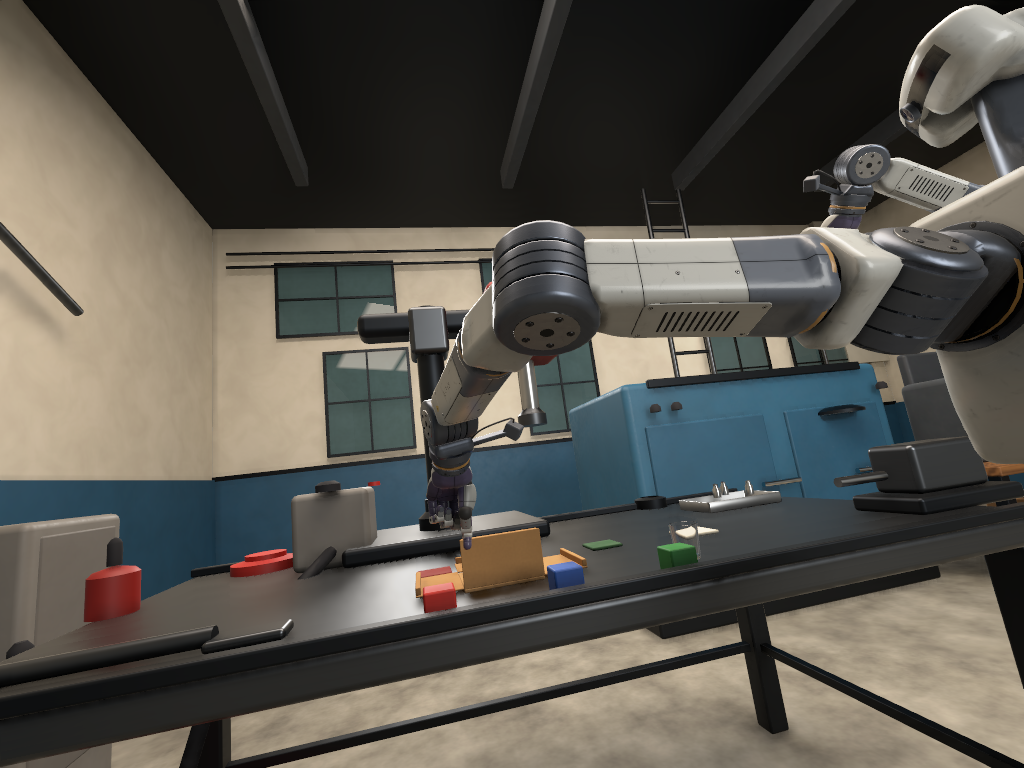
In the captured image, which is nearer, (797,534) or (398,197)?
(797,534)

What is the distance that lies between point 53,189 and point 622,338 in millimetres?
5659

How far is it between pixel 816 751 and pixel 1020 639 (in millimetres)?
964

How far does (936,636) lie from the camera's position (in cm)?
228.0

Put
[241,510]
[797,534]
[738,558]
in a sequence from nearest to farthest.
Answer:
[738,558]
[797,534]
[241,510]

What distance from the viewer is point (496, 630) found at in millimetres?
684

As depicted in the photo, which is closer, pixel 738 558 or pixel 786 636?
pixel 738 558

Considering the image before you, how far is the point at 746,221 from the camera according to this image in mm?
6989

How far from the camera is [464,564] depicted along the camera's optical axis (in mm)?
869

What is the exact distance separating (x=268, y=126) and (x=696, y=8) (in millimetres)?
3699

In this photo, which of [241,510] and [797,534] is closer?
[797,534]

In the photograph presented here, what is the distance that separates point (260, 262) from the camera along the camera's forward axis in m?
5.54

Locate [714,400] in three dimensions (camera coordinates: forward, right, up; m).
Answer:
(3.051, 1.359, -0.111)

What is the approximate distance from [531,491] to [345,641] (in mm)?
5096

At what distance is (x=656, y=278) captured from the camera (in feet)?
1.27

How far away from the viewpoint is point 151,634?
0.85 m

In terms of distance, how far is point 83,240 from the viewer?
10.673 feet

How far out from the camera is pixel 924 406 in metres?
3.37

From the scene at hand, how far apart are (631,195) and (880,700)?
571.6 cm

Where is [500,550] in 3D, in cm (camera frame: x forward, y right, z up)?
(88.7, -2.2, -32.5)

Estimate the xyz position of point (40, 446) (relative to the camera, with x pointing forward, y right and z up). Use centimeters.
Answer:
(273.4, -283.6, -37.6)

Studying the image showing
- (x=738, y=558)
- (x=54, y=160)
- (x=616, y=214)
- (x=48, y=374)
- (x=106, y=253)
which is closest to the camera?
(x=738, y=558)

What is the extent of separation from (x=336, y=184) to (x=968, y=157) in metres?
7.87
